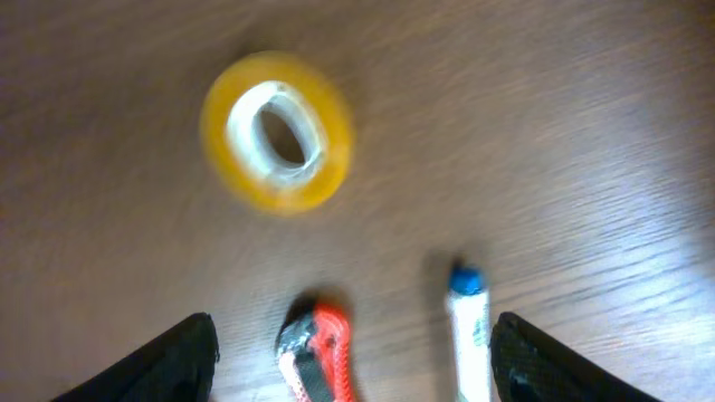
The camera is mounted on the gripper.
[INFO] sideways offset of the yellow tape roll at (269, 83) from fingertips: 0.03 meters to the left
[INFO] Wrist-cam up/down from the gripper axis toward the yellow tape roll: up
